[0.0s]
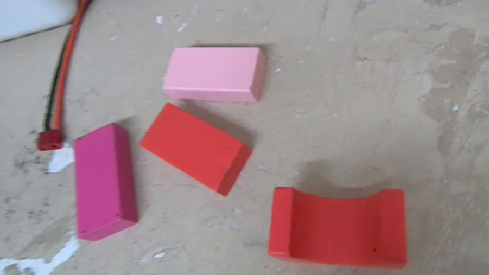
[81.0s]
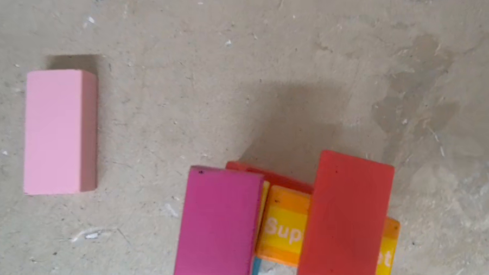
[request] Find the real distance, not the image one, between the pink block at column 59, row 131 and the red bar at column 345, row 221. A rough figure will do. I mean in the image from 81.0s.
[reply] 15 cm
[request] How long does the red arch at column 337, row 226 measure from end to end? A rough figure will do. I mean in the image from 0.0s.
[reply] 6 cm.
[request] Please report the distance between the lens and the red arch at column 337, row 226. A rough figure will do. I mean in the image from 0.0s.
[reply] Roughly 17 cm.
